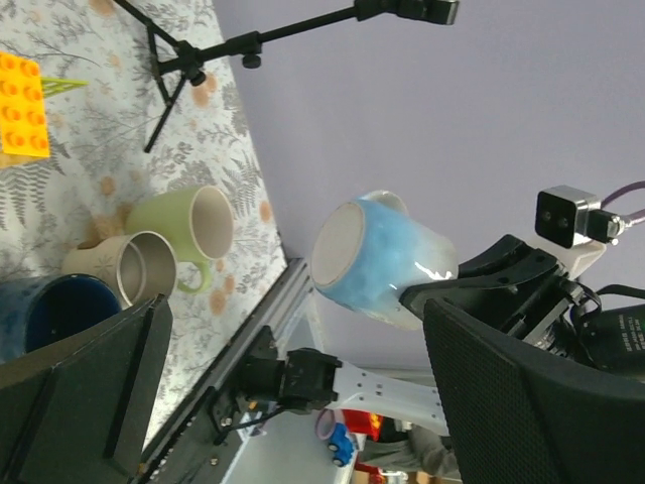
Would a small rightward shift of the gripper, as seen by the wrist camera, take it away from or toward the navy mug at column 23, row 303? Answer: Away from
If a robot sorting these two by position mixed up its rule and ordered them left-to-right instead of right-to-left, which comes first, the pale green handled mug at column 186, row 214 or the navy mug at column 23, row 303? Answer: The navy mug
